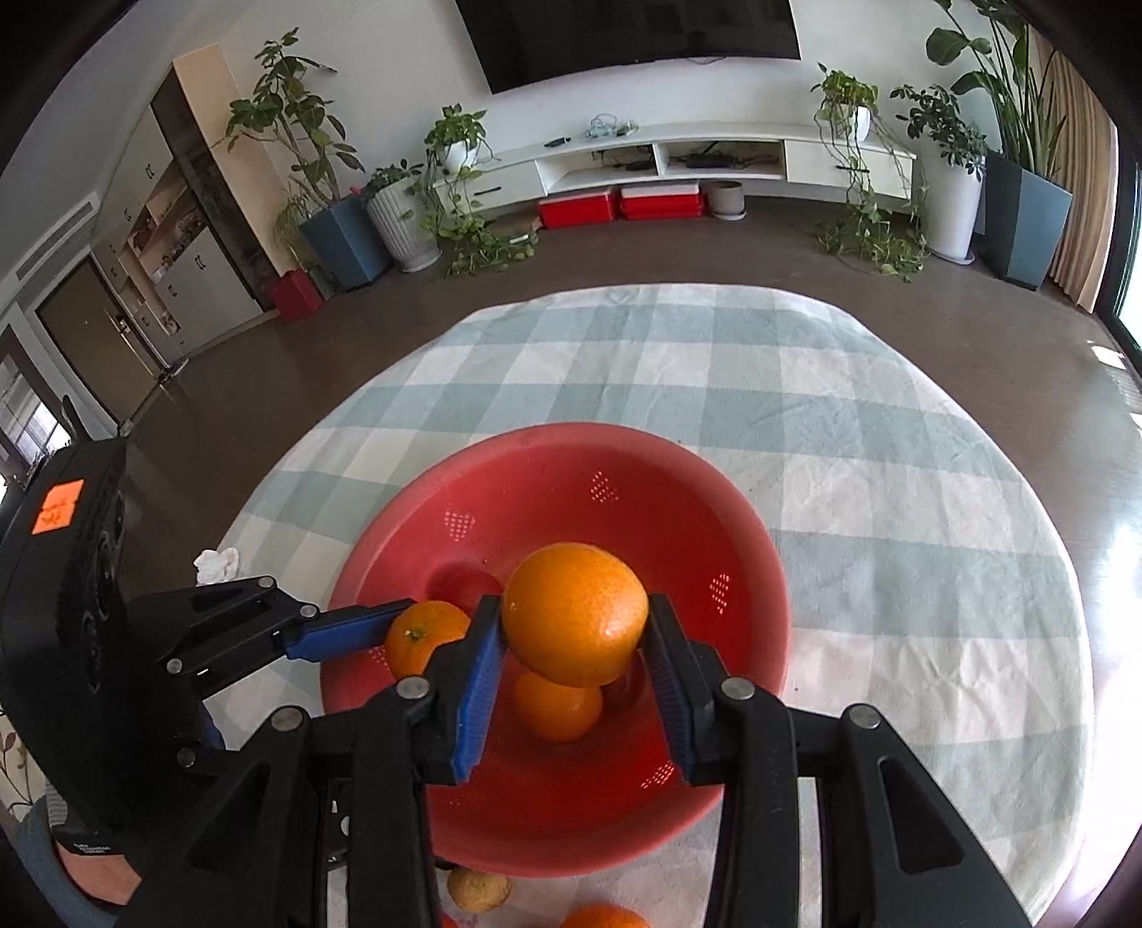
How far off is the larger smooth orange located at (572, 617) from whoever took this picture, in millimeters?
I'd say 100 millimeters.
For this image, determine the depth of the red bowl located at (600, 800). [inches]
The depth is 5.3 inches.
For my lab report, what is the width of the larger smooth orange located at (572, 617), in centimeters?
Approximately 3.6 centimeters.
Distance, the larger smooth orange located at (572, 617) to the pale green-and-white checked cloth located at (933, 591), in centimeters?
19.7 centimeters
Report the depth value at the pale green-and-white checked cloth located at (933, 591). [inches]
About 6.4 inches.
